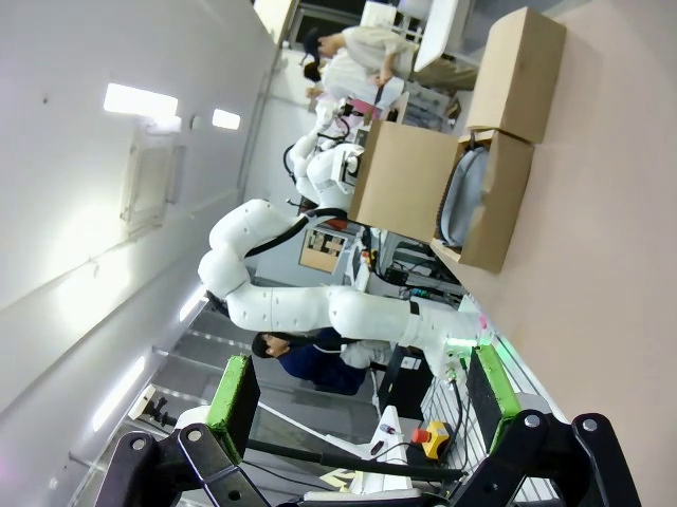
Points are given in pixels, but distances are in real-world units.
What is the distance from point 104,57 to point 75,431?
2.57 meters

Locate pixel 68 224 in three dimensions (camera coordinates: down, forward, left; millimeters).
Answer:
(-220, 1891, 1601)

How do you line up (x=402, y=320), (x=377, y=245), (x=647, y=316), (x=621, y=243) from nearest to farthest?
(x=647, y=316)
(x=621, y=243)
(x=402, y=320)
(x=377, y=245)

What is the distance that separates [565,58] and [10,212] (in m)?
2.18

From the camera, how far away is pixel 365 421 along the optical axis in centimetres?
351.2

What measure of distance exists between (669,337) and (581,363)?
13.6 centimetres

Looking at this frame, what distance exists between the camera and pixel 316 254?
3531 millimetres

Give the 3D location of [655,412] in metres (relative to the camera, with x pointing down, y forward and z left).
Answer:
(0.143, 0.257, -0.300)

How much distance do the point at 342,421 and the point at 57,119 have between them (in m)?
3.34

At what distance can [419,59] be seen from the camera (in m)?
2.09

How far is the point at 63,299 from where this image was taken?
196.3cm

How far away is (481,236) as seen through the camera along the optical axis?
64.2 cm

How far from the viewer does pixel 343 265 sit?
3521mm

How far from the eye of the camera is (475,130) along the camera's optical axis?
689 mm

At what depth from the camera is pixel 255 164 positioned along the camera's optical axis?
203.83 inches

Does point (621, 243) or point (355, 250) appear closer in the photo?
point (621, 243)

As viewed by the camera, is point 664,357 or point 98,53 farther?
point 98,53
